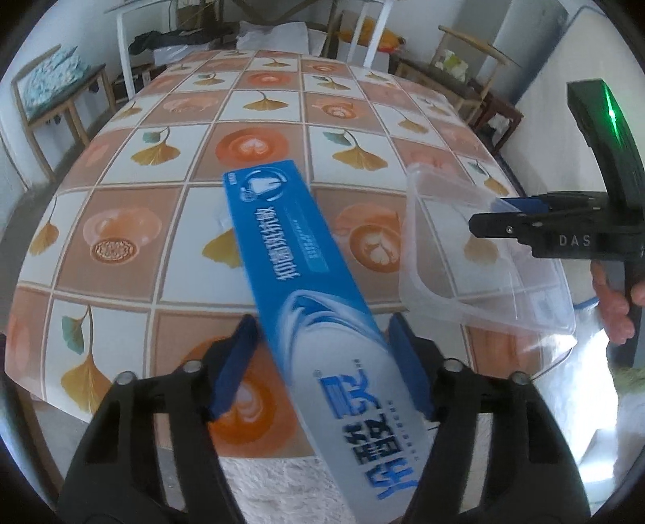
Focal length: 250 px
What's the depth of the tiled table at [262, 109] in this frame? -> about 9.7 in
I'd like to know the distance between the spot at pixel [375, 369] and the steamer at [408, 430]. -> I don't see the steamer anywhere in the frame.
If I drew a straight line from the spot at pixel [209, 79] to the spot at pixel [492, 383], how long would it be? -> about 18.2 in
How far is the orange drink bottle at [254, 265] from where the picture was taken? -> There isn't an orange drink bottle in this view.
Compute the depth of the blue toothpaste box at [306, 282] in camera coordinates. -> about 4.1 in
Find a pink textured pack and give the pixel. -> I can't see the pink textured pack here.
